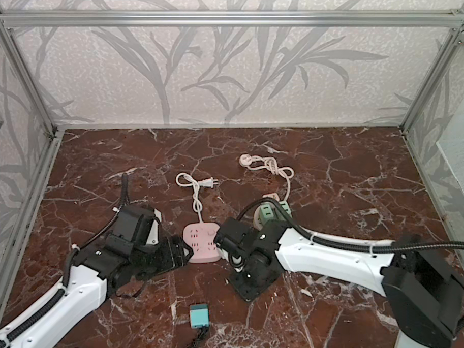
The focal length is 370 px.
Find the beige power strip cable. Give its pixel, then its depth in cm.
(251, 161), 112.6 cm
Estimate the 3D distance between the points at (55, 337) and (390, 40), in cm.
106.5
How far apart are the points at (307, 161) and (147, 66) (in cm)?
56.6
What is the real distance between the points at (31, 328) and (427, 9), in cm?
111.0
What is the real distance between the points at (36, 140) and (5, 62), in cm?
28.0
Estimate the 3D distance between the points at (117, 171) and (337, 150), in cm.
68.7
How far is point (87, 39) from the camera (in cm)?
103.4
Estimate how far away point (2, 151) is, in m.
1.023
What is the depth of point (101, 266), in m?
0.588
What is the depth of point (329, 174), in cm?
112.2
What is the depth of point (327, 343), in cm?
81.7
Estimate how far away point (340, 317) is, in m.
0.854
